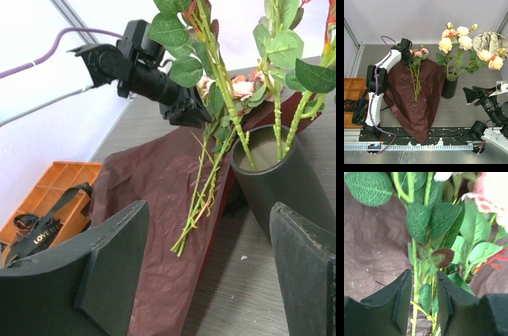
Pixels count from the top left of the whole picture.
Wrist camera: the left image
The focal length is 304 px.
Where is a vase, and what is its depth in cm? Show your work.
Pixel: (287, 186)
Opposite edges: (250, 206), (315, 173)
Apparent size = √((315 − 250)² + (206 − 173)²) = 73 px
Physical size ≈ 7.8 cm
Depth = focal length × physical size ÷ apparent size = 304 × 7.8 ÷ 73 = 32.5 cm
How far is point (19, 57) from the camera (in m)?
0.811
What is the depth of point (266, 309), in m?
0.417
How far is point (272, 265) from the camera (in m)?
0.453
